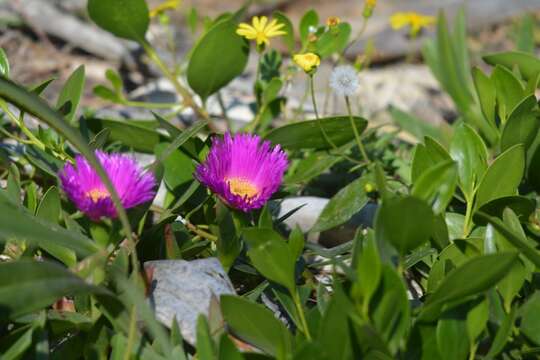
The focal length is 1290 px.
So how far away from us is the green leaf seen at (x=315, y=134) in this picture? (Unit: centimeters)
About 90.9cm.
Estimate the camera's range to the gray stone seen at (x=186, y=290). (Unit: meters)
About 0.738m.
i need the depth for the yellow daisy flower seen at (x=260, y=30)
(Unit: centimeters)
About 91.7cm.
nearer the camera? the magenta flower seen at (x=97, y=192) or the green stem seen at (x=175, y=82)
The magenta flower.
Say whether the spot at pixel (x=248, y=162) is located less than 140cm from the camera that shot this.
Yes.
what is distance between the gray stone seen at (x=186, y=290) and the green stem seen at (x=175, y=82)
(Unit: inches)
About 11.7in.
